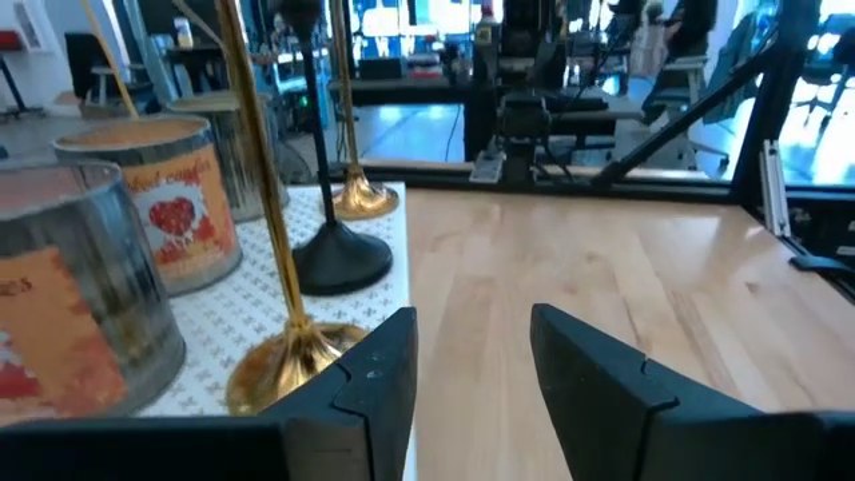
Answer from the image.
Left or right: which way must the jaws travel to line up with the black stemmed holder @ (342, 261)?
Left
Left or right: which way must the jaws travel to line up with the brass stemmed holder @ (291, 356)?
Left
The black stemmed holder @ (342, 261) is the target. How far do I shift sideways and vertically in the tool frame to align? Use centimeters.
Left: 6.2 cm, down: 4.0 cm
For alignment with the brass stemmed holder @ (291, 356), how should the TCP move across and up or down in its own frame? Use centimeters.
Left: 6.4 cm, down: 4.2 cm
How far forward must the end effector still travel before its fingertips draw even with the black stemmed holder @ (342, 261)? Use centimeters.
About 13.8 cm
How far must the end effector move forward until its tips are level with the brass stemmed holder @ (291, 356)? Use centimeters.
About 4.4 cm
